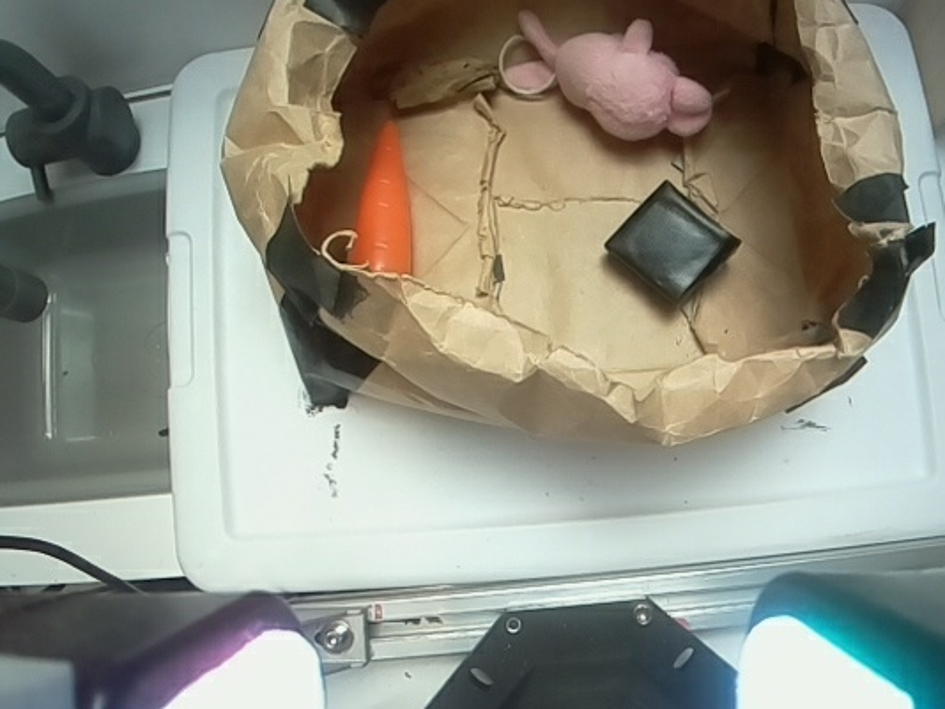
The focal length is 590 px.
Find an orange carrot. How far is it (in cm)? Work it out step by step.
Pixel: (383, 202)
Endpoints: (360, 197), (409, 197)
Span in pixels = 409 - 360 = 49 px
Actual span: about 2.4 cm
Distance = focal length * actual span / span in pixels = 590 * 2.4 / 49 = 28.9 cm
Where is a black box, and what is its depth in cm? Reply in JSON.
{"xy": [675, 243], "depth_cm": 27.3}
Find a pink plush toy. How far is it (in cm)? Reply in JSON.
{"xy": [620, 82], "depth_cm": 26.7}
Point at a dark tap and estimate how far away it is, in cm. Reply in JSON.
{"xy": [55, 115], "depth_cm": 27.6}
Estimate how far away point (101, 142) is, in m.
0.30
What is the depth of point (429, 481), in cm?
29.4
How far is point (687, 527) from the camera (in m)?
0.29
